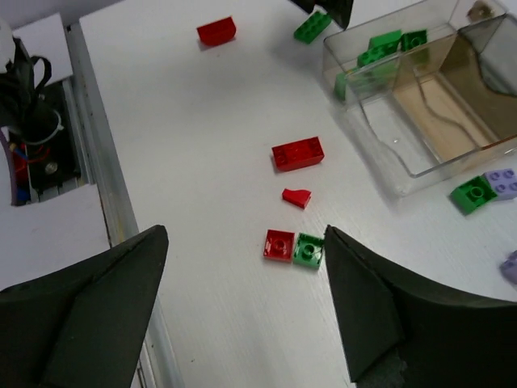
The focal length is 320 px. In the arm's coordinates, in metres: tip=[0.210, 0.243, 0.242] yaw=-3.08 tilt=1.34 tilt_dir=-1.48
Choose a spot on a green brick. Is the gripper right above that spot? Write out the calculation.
Green brick: pixel (308, 255)
Where the gripper would land: (278, 303)
Error right in the picture ≈ 0.036 m
Error up in the picture ≈ 0.048 m
Picture right, in the arm's axes = (cos(yaw), sin(yaw)) = (cos(-3.08), sin(-3.08)) = (-0.998, -0.062)
Picture up, in the arm's axes = (-sin(yaw), cos(yaw)) = (0.062, -0.998)
Move = error right × picture right + error up × picture up = 0.036 × (-0.998, -0.062) + 0.048 × (0.062, -0.998) = (-0.033, -0.050) m
Target = tip + move = (0.210, 0.243) + (-0.033, -0.050) = (0.177, 0.193) m
Distance to move = √((-0.033)² + (-0.050)²) = 0.060 m
Lined up (within 0.02 m)? 0.060 ≥ 0.02, so no
